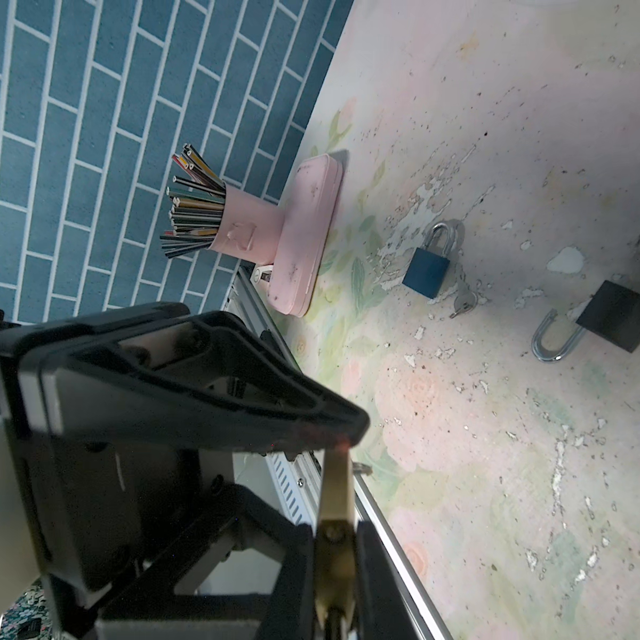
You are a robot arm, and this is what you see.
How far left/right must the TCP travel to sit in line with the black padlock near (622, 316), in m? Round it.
Maybe 0.17 m right.
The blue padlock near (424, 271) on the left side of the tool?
No.
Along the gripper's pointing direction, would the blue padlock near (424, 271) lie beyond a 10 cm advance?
Yes.
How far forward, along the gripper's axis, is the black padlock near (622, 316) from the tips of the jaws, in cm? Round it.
12 cm in the pointing direction.
